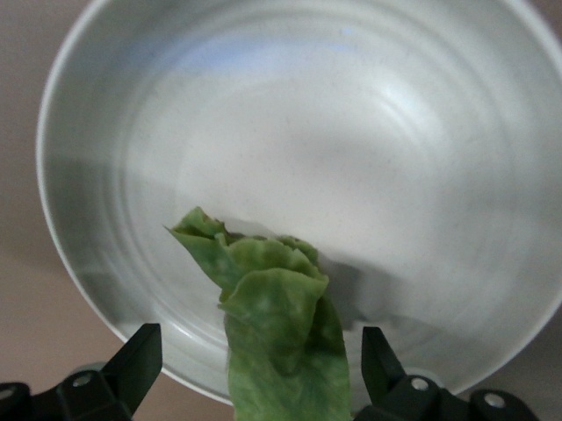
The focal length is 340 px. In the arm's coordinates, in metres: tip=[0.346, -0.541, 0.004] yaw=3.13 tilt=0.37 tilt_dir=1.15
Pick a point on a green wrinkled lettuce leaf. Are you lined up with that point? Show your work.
Green wrinkled lettuce leaf: pixel (287, 361)
Where the gripper would land: (262, 342)
Error right in the image ≈ 0.015 m
Error up in the image ≈ 0.014 m (as if seen from straight overhead; perspective puts the point's pixel below the landing spot)
Image right, in the arm's axes = (cos(yaw), sin(yaw)) = (cos(3.13), sin(3.13)) = (-1.000, 0.012)
Image up, in the arm's axes = (-sin(yaw), cos(yaw)) = (-0.012, -1.000)
Move = error right × image right + error up × image up = 0.015 × (-1.000, 0.012) + 0.014 × (-0.012, -1.000) = (-0.015, -0.014) m
Goal = tip + move = (0.346, -0.541) + (-0.015, -0.014) = (0.331, -0.555) m
Distance to move = √((-0.015)² + (-0.014)²) = 0.021 m
Lined up (within 0.02 m)? 0.021 ≥ 0.02, so no
